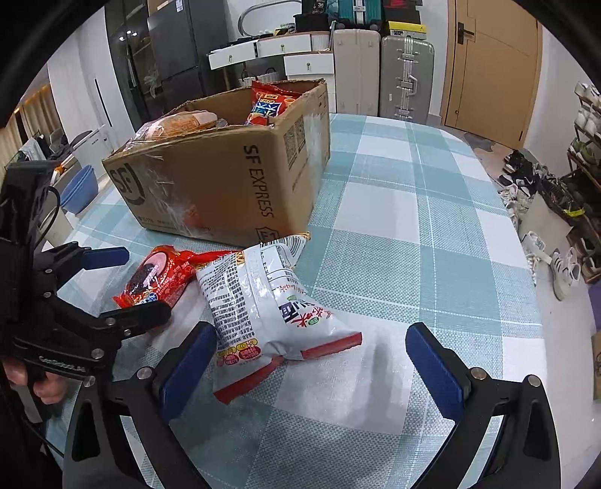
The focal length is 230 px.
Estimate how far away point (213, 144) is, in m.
0.132
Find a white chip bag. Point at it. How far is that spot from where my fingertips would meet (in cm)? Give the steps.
Where the fingertips would meet: pixel (313, 324), depth: about 12.9 cm
White chip bag: pixel (268, 319), depth: about 12.9 cm
Forward = object depth - fingertip depth = 12.9 - 12.9 = 0.0 cm
Right of the fingertips: about -2.6 cm
Down from the fingertips: about -0.3 cm
Total distance = sqrt(forward^2 + right^2 + down^2) = sqrt(0.0^2 + (-2.6)^2 + (-0.3)^2) = 2.6 cm
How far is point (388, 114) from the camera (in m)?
1.499
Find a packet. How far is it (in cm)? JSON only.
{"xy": [165, 272], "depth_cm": 17.9}
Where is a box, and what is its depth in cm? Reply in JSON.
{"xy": [240, 186], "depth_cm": 15.7}
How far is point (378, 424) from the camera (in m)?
0.122
